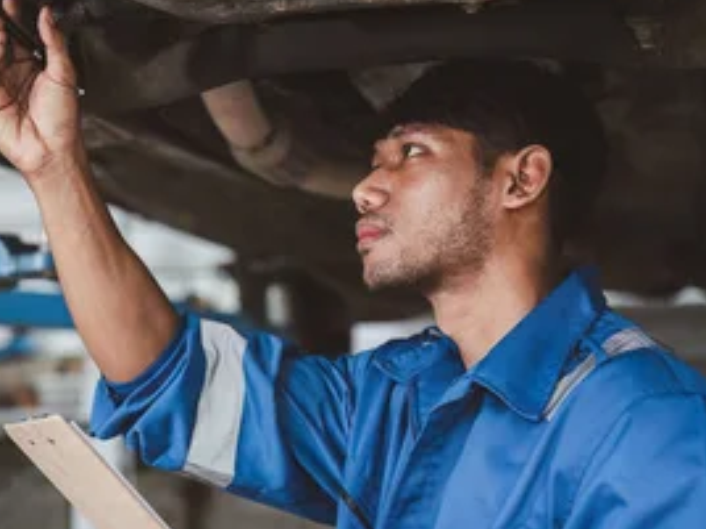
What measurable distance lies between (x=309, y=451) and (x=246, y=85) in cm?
44

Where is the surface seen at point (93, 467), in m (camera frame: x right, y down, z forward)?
(-0.21, 0.17, 1.12)

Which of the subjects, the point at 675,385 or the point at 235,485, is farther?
the point at 235,485

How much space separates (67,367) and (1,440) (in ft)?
1.10

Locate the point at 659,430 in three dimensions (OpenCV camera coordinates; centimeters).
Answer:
(25, 14, 112)

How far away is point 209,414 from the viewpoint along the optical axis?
56.9 inches

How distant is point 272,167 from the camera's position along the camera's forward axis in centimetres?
176

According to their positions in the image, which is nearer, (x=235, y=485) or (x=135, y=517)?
(x=135, y=517)

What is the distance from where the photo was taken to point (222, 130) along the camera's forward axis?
1673 millimetres

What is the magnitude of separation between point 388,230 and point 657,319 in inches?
113

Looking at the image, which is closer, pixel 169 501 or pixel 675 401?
pixel 675 401

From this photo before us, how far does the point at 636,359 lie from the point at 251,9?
480 millimetres

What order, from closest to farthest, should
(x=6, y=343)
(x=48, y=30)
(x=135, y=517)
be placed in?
(x=135, y=517) < (x=48, y=30) < (x=6, y=343)

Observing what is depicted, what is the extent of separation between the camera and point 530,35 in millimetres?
1378

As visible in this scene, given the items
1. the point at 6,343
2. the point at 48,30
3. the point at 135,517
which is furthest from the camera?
the point at 6,343

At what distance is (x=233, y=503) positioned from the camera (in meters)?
4.35

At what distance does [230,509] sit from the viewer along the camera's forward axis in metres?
4.36

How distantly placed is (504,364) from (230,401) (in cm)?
34

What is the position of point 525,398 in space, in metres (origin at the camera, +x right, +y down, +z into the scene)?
(0.16, 0.12, 1.24)

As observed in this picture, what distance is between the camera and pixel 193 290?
4682mm

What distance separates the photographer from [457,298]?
56.2 inches

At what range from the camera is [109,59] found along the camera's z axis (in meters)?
1.55

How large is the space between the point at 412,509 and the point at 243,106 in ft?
1.86
